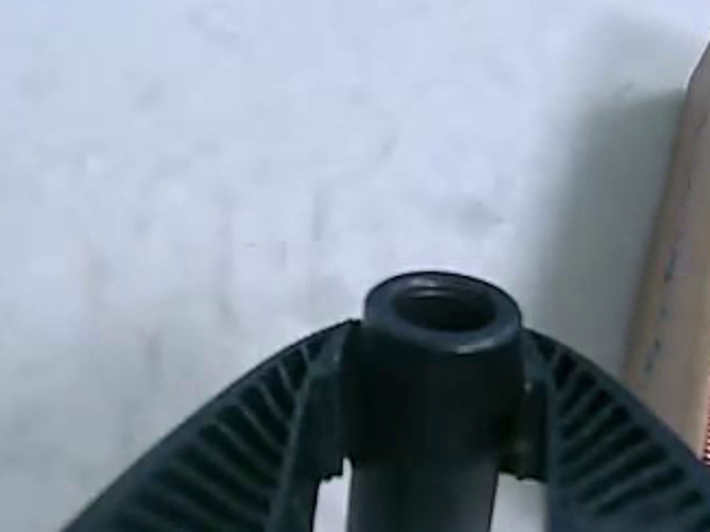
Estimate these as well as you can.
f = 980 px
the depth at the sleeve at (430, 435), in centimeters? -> 12.4cm
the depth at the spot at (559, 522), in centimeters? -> 9.4cm
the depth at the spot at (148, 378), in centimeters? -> 20.8cm
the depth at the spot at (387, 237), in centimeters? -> 23.4cm
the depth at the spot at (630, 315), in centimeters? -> 22.8cm
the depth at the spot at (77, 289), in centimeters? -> 21.8cm
